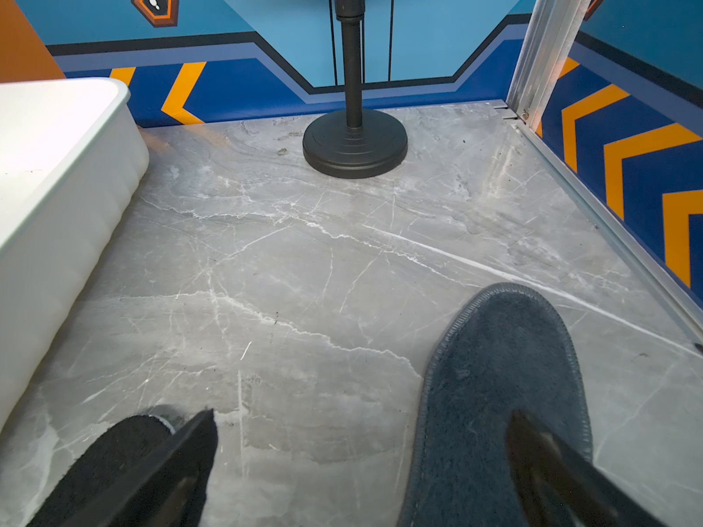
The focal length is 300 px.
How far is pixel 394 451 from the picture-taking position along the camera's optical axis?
152 millimetres

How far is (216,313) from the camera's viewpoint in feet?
0.677

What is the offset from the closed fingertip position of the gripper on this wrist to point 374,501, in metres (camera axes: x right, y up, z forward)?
(0.007, -0.056, 0.045)

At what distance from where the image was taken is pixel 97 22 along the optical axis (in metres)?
0.330

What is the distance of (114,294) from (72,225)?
49mm

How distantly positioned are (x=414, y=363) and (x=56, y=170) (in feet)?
0.807

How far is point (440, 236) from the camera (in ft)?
0.800

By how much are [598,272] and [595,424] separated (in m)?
0.113

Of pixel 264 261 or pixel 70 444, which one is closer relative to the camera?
pixel 70 444

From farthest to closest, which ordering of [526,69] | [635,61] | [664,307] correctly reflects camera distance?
[526,69], [635,61], [664,307]

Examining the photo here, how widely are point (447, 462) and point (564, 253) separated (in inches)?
7.08

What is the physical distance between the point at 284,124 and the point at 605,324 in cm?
36.7

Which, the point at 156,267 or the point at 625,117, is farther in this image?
the point at 625,117

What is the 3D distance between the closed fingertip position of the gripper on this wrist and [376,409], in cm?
7.5

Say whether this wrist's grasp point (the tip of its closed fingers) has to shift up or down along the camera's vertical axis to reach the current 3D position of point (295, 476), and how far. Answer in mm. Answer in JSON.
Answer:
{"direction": "down", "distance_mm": 49}

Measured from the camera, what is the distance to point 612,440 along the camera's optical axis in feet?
0.497

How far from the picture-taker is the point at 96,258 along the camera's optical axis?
22.4cm

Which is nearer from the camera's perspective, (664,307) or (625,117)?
(664,307)

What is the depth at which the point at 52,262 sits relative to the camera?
0.185 m

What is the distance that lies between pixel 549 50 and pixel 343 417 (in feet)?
1.441

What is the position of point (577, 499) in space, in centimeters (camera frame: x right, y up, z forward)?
(5.1, -5.0, 6.5)

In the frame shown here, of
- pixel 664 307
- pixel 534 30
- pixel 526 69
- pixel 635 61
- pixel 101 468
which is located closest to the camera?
pixel 101 468

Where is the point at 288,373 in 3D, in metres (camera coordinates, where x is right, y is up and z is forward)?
(-0.037, -0.061, 0.179)

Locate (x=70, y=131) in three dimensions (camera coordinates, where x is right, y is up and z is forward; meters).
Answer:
(-0.281, 0.123, 0.305)

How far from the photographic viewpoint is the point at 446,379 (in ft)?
0.562

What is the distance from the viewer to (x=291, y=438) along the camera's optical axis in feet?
0.520

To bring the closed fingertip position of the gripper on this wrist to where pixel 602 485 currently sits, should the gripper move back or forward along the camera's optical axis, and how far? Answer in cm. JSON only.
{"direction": "back", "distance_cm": 3.3}
